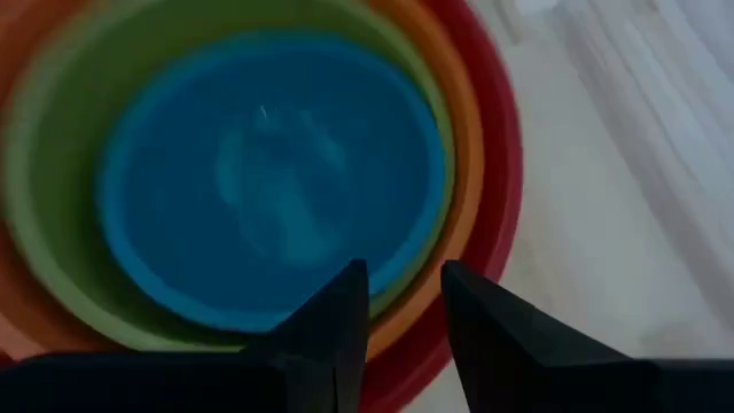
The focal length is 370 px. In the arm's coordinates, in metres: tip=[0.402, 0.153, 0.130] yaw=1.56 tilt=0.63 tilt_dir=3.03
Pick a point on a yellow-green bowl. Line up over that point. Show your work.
Yellow-green bowl: pixel (69, 218)
Where the gripper would land: (383, 283)
Gap right in the picture ≈ -0.133 m
Gap up in the picture ≈ 0.026 m
Picture right, in the arm's axes = (cos(yaw), sin(yaw)) = (cos(1.56), sin(1.56)) = (0.011, 1.000)
Picture up, in the arm's axes = (-sin(yaw), cos(yaw)) = (-1.000, 0.011)
Move = gap right × picture right + gap up × picture up = -0.133 × (0.011, 1.000) + 0.026 × (-1.000, 0.011) = (-0.027, -0.133) m
Goal = tip + move = (0.402, 0.153) + (-0.027, -0.133) = (0.375, 0.020) m
Length of the move = √((-0.027)² + (-0.133)²) = 0.136 m
Lined up before the move (within 0.02 m)? 0.136 ≥ 0.02, so no
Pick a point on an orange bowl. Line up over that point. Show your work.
Orange bowl: pixel (461, 172)
Where the gripper would land: (383, 283)
Gap right in the picture ≈ 0.036 m
Gap up in the picture ≈ 0.050 m
Picture right, in the arm's axes = (cos(yaw), sin(yaw)) = (cos(1.56), sin(1.56)) = (0.011, 1.000)
Picture up, in the arm's axes = (-sin(yaw), cos(yaw)) = (-1.000, 0.011)
Move = gap right × picture right + gap up × picture up = 0.036 × (0.011, 1.000) + 0.050 × (-1.000, 0.011) = (-0.050, 0.037) m
Goal = tip + move = (0.402, 0.153) + (-0.050, 0.037) = (0.352, 0.190) m
Length of the move = √((-0.050)² + 0.037²) = 0.062 m
Lined up before the move (within 0.02 m)? 0.062 ≥ 0.02, so no
